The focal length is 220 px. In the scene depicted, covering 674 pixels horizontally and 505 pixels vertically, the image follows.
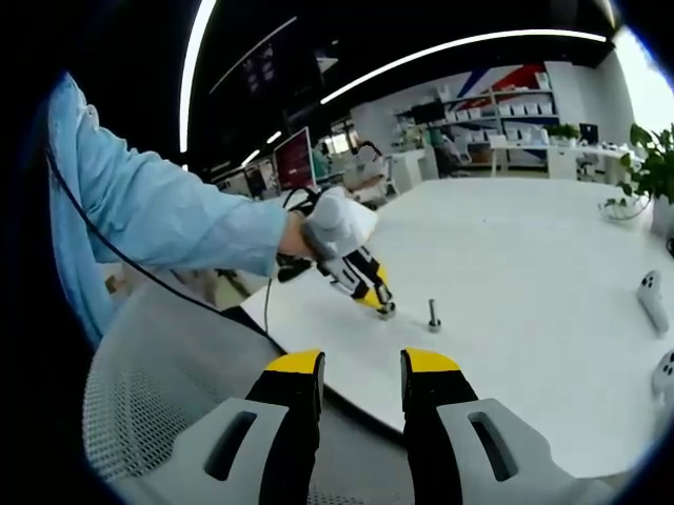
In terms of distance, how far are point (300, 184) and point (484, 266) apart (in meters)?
0.76

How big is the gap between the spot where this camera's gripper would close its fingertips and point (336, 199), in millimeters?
156

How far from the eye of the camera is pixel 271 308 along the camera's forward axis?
0.53 m

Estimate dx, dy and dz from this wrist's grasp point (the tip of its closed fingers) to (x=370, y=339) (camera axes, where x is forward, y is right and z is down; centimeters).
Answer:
(22.1, 1.6, 8.6)

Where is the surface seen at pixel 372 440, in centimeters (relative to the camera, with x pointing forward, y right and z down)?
(19.3, 2.2, 21.9)

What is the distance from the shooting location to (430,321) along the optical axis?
1.074 feet

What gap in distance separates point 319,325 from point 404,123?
5.59 meters

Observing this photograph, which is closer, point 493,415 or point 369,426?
point 493,415

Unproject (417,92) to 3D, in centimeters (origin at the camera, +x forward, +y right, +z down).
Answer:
(470.1, 173.1, -439.1)

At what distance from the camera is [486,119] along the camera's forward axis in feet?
13.38

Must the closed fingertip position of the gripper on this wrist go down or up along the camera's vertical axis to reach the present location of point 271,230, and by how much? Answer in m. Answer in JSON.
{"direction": "up", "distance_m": 0.085}

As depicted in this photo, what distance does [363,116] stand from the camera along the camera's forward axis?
534.9 centimetres

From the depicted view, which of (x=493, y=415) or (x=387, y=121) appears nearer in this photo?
(x=493, y=415)

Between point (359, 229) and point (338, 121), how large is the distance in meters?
6.58

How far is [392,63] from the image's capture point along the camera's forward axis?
3.76 meters

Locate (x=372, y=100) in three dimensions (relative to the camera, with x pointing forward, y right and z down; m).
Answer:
(5.088, 0.513, -4.232)

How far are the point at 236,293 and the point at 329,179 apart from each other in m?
1.89

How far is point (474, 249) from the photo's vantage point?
47.6 centimetres

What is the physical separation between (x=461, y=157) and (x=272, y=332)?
5584 millimetres

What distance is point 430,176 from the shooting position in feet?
13.80

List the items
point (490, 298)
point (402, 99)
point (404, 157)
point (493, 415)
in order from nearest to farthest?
1. point (493, 415)
2. point (490, 298)
3. point (404, 157)
4. point (402, 99)

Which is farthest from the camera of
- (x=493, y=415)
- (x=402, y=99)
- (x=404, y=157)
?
(x=402, y=99)

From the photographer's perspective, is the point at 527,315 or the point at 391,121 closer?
the point at 527,315

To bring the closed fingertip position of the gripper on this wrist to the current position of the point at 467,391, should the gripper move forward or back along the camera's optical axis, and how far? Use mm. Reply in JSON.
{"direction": "back", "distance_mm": 65}

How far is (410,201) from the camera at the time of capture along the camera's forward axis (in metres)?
0.98

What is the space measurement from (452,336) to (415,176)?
4013 mm

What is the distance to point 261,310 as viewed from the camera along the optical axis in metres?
0.53
